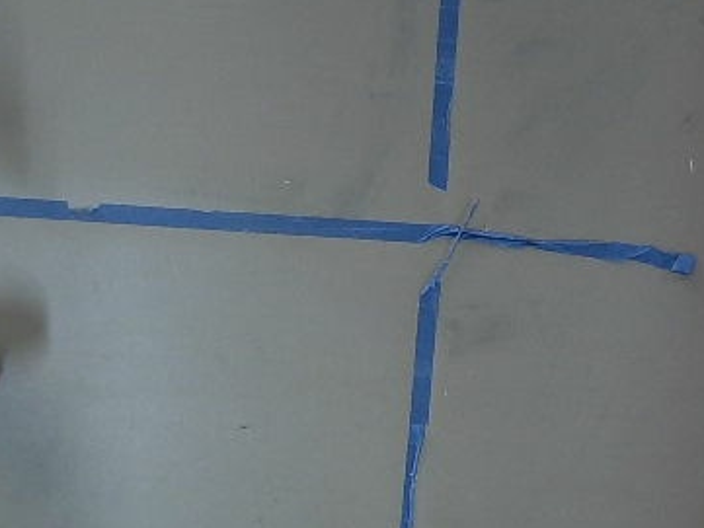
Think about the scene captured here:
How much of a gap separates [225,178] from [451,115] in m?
0.119

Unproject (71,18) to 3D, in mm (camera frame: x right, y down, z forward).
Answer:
(-140, -123, 457)

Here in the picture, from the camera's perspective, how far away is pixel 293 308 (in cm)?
47.1

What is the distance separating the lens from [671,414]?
47.3cm

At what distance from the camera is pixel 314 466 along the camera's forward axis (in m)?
0.479

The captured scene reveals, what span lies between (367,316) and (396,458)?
78 mm

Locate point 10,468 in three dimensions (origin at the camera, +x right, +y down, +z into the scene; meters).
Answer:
(-0.182, 0.110, 0.482)

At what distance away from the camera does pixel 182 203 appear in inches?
18.34

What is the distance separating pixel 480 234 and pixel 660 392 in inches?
4.97

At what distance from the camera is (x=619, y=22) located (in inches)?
17.83

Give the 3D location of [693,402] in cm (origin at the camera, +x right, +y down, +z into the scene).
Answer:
(17.9, 7.3, 47.2)

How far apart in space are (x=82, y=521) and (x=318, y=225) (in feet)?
0.671

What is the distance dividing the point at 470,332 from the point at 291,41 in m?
0.174

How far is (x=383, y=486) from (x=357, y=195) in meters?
0.155

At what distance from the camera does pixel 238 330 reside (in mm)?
472

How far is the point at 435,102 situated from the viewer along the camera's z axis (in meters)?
0.459

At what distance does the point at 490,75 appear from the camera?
457mm

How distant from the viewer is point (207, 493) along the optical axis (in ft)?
1.581
